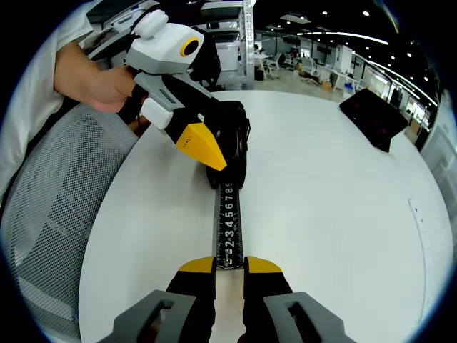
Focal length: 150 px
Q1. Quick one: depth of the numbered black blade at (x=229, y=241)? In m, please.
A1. 0.120 meters.

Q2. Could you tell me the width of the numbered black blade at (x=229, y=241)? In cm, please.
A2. 2.1 centimeters.

